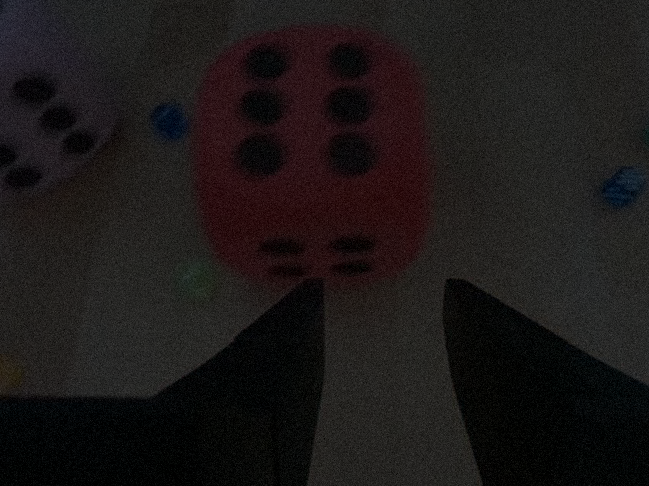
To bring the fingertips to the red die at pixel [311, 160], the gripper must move 2 cm left, 2 cm up and 6 cm forward.
